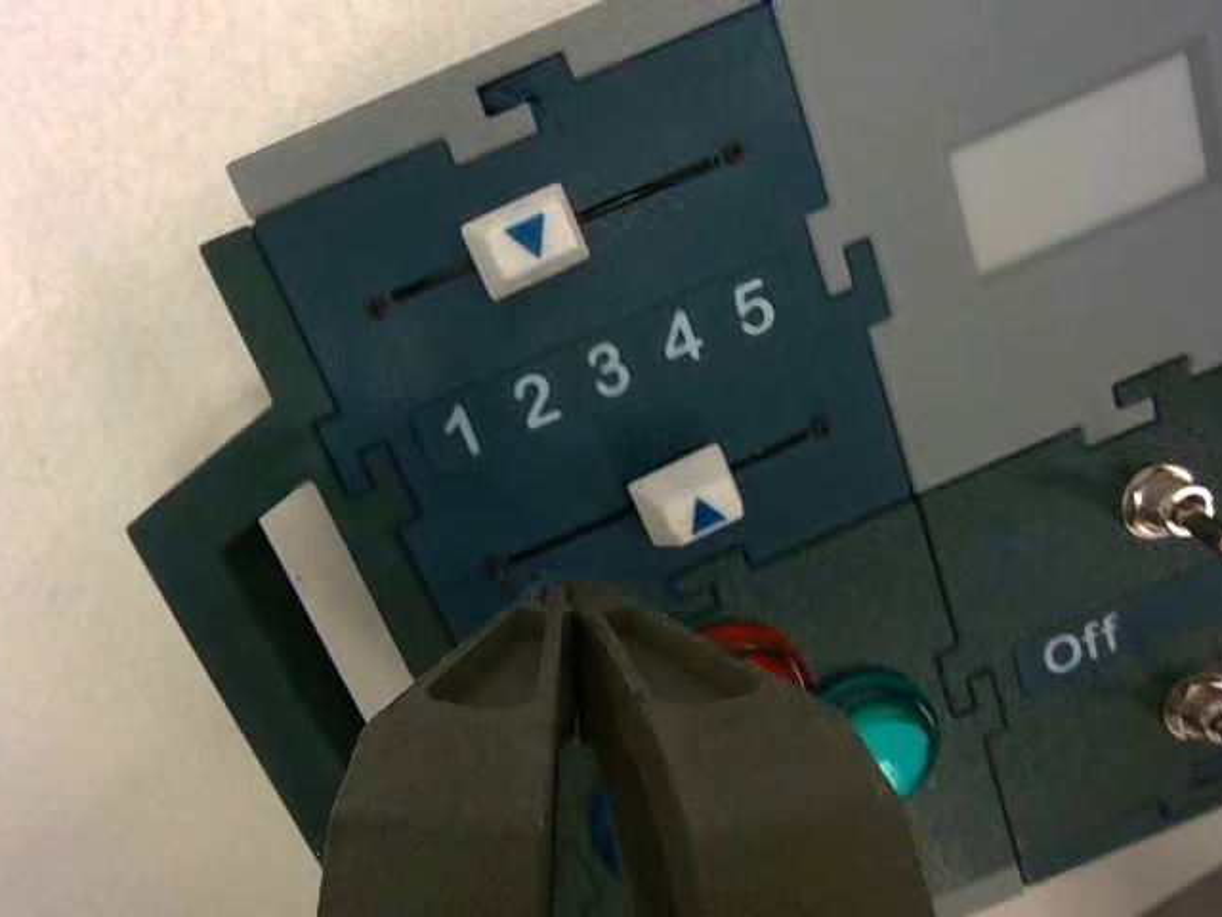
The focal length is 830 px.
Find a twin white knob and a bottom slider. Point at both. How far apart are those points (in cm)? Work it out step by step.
Twin white knob: pixel (524, 241), depth ≈ 13.6 cm
Bottom slider: pixel (684, 505), depth ≈ 15.2 cm
Offset in the image plane ≈ 5.3 cm
Depth offset = 15.2 - 13.6 = 1.6 cm
Straight-line distance = √(offset in the image plane² + depth offset²) = √(5.3² + 1.6²) = 5.5 cm
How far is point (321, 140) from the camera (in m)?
0.144
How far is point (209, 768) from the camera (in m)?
0.267
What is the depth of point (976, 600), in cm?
17.8
